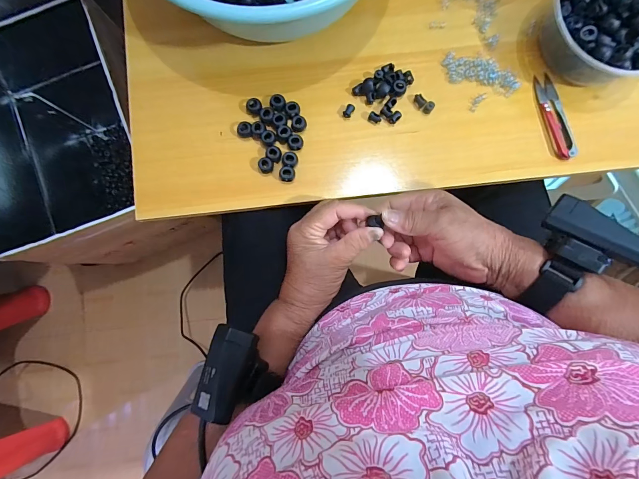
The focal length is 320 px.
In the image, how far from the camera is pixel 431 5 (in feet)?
1.224

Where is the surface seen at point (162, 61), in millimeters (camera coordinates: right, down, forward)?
(-184, -209, 371)

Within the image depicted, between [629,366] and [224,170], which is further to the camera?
[224,170]

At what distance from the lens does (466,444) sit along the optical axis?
0.497ft

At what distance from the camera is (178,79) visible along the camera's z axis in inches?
14.46

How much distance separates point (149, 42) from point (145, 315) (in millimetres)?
684

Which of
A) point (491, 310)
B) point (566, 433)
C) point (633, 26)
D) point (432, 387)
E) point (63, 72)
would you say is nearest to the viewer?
point (566, 433)

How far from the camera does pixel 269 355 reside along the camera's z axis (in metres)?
0.282

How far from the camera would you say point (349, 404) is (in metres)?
0.170

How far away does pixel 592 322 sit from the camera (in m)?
0.238

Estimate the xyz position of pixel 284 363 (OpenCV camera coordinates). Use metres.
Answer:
(-0.032, 0.113, 0.288)

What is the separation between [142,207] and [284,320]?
0.691 feet

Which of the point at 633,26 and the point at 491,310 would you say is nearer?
the point at 491,310

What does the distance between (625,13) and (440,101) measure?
0.581 ft

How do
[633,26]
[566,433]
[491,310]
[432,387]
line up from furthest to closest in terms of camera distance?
[633,26], [491,310], [432,387], [566,433]

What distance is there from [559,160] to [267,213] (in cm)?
33.6

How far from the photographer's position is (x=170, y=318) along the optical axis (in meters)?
0.849

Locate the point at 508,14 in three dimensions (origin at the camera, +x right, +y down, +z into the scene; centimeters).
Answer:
(22.1, -26.2, 37.0)

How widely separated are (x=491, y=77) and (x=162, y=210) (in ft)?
1.327

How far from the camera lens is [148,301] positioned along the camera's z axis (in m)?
0.842

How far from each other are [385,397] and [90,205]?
0.928 meters

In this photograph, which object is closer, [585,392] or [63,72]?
[585,392]

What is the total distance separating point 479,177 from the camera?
365 millimetres
